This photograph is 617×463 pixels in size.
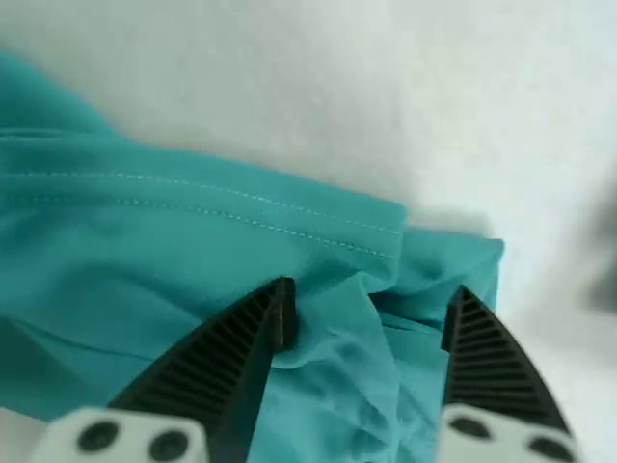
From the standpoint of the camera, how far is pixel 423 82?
11.4 cm

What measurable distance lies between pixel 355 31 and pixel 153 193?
7.4 cm

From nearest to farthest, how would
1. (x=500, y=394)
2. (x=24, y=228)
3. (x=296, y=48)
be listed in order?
1. (x=500, y=394)
2. (x=296, y=48)
3. (x=24, y=228)

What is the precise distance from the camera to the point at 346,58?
11.2 centimetres

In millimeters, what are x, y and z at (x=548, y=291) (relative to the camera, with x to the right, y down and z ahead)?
(75, 20, 142)

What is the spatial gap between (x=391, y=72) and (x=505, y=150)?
0.127ft

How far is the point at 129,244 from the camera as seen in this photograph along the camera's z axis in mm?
138

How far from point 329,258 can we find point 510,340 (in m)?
0.06

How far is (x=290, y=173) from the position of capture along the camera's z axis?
0.417 feet

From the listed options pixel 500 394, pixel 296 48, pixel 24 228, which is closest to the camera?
pixel 500 394

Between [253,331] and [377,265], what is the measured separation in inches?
1.78

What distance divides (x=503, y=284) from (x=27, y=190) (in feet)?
0.49

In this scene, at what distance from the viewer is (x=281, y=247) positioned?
5.38 inches

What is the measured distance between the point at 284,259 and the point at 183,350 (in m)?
0.05

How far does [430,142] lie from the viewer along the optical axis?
0.12m

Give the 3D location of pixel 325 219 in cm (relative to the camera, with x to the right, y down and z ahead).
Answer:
(0.3, -0.4, 13.1)

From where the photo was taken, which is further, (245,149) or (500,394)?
(245,149)

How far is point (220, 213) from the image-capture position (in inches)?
5.25

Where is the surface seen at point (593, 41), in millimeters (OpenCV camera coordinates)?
(68, -47, 107)

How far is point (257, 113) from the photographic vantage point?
0.393ft

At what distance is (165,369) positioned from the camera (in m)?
0.09

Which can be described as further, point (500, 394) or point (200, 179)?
point (200, 179)
